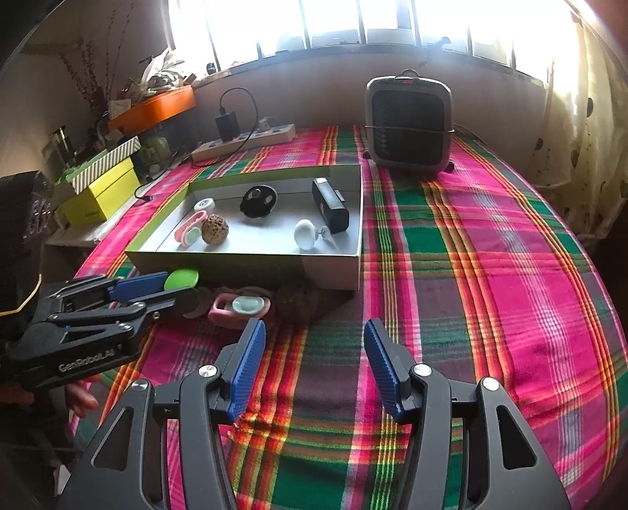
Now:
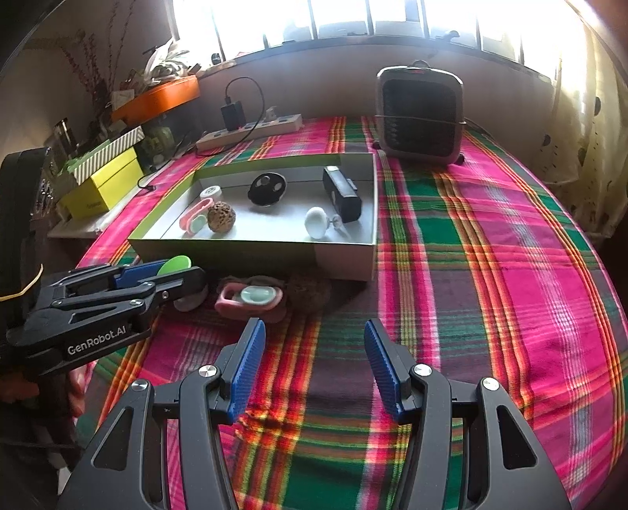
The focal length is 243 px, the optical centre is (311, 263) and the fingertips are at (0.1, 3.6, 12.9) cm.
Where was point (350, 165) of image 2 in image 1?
[338, 177]
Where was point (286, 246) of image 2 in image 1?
[275, 258]
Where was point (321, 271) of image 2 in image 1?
[308, 281]
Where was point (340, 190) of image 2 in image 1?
[328, 202]
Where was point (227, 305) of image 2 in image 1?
[220, 315]
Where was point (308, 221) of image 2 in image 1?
[297, 233]
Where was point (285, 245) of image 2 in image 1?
[274, 257]
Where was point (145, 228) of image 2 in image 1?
[141, 240]
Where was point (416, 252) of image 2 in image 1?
[402, 261]
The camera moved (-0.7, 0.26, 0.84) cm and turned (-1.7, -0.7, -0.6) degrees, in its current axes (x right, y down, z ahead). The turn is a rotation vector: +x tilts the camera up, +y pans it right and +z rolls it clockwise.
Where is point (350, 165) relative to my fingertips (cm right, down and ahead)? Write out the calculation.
In image 1: (338, 177)
Lens distortion: small
Corrected for the turn = (338, 177) rotated by (1.7, 0.7, 0.6) degrees = (342, 169)
Shift in x = 342 - 350 = -8 px, too small to triangulate
Estimated depth: about 25.1 cm
Right of the camera: about 4.2 cm
Down from the camera: about -10.8 cm
From the fingertips = (right, down, depth) - fingertips = (4.2, -10.8, 25.1) - (0.1, 3.6, 12.9) = (4.1, -14.4, 12.2) cm
Between the fingers? no
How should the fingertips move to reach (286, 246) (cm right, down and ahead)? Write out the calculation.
In image 1: (275, 258)
Lens distortion: small
Corrected for the turn = (275, 258) rotated by (1.7, 0.7, 0.6) degrees = (278, 250)
Shift in x = 278 - 286 = -8 px, too small to triangulate
Estimated depth: about 15.6 cm
Right of the camera = (x - centre x) * depth / focal length = (286 - 311) * 15.6 / 243 = -1.6 cm
Down from the camera = (y - centre y) * depth / focal length = (246 - 263) * 15.6 / 243 = -1.1 cm
From the fingertips = (right, down, depth) - fingertips = (-1.6, -1.1, 15.6) - (0.1, 3.6, 12.9) = (-1.7, -4.7, 2.7) cm
Between the fingers? no
